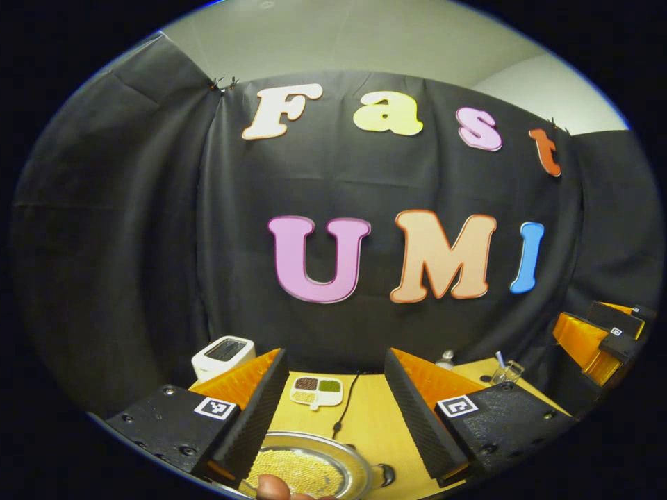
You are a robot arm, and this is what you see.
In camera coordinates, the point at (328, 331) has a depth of 708 millimetres.
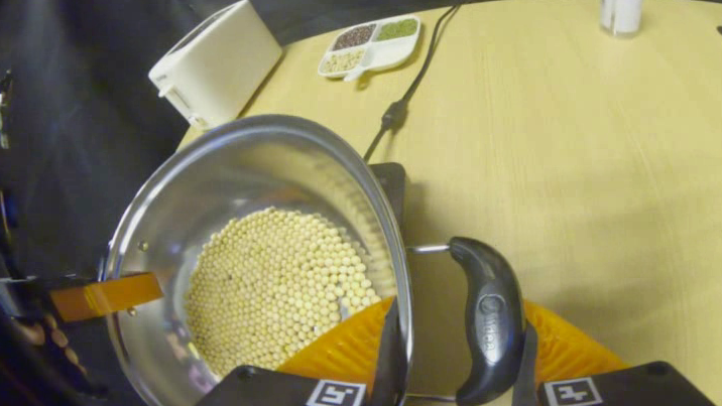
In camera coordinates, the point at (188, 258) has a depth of 273 millimetres.
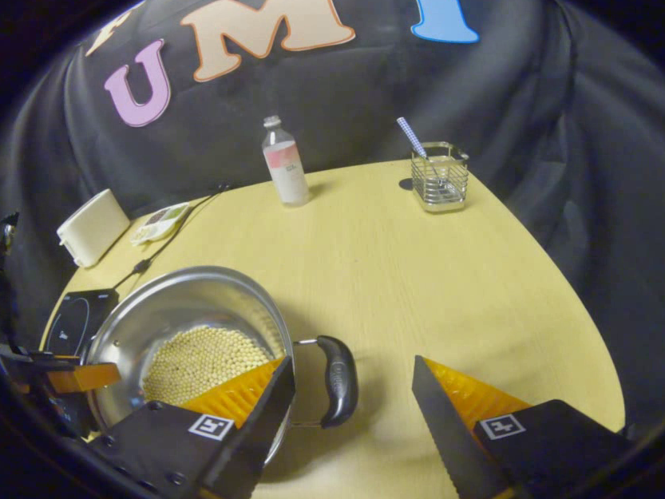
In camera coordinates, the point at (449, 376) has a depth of 108 millimetres.
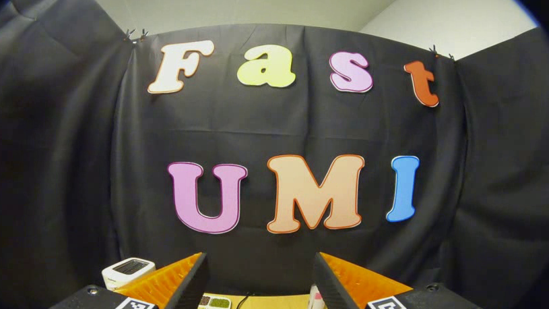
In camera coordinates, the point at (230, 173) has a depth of 732 millimetres.
